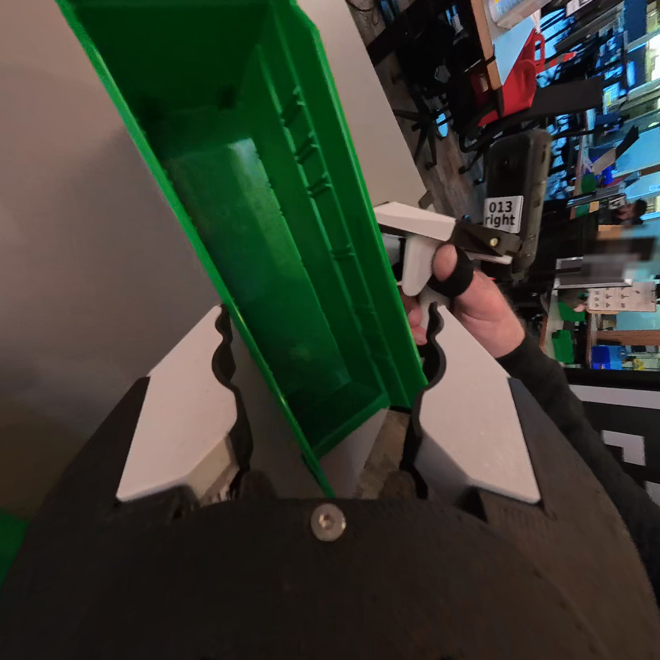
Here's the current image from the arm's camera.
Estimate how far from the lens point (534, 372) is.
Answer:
24.6cm.
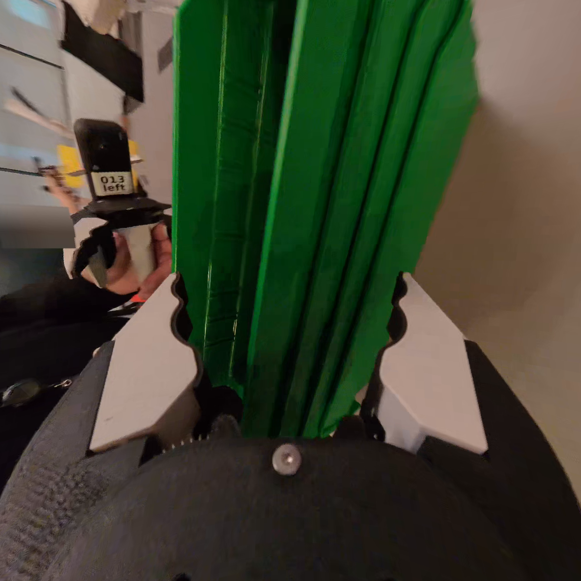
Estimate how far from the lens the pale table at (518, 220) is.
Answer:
17.0cm.
